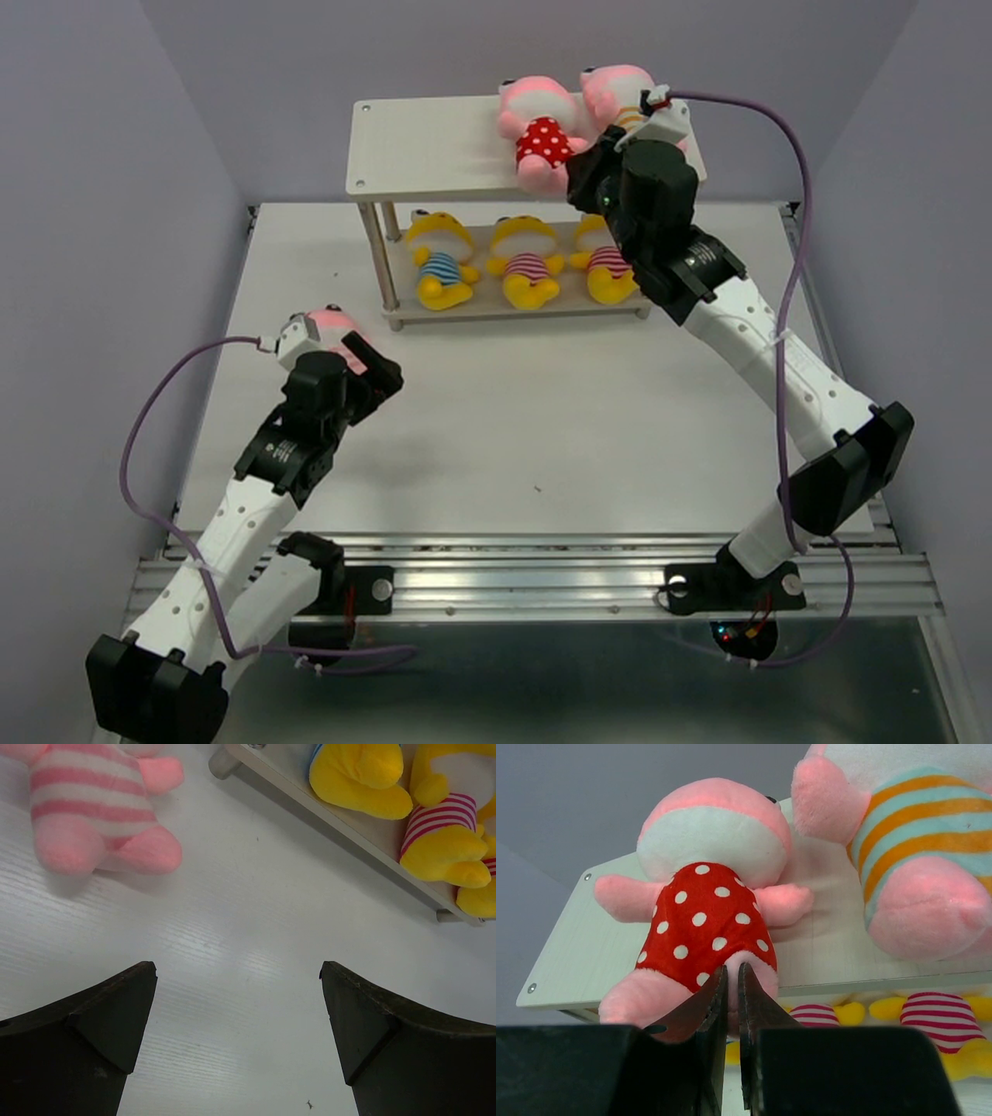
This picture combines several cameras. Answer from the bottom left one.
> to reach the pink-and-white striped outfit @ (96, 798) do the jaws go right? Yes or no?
no
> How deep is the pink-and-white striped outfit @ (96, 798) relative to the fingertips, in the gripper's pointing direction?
roughly 10.4 cm
